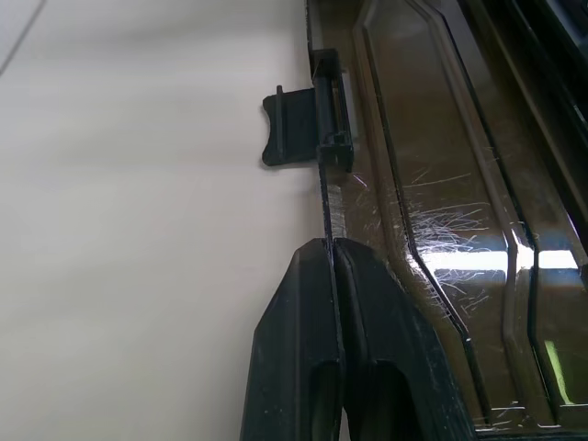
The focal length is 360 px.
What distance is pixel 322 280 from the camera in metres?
0.073

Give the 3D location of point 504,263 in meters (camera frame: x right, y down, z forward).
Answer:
(0.057, 0.011, 0.097)

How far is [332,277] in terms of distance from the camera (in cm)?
7.3

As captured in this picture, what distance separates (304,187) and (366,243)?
0.111ft

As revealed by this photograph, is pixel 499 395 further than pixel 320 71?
No

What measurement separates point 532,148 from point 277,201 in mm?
83

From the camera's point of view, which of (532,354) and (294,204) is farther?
(294,204)

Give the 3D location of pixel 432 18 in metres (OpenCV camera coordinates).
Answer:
(0.057, -0.084, 0.147)

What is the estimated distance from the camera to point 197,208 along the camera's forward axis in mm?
122

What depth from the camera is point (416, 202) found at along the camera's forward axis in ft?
0.355

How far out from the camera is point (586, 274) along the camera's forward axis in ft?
0.306

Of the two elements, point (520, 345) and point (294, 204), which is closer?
point (520, 345)

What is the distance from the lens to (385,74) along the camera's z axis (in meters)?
0.134

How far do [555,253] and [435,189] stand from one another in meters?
0.036

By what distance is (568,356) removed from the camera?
84 millimetres

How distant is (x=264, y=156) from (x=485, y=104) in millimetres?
79

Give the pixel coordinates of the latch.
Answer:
(294, 129)

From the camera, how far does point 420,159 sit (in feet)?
0.380
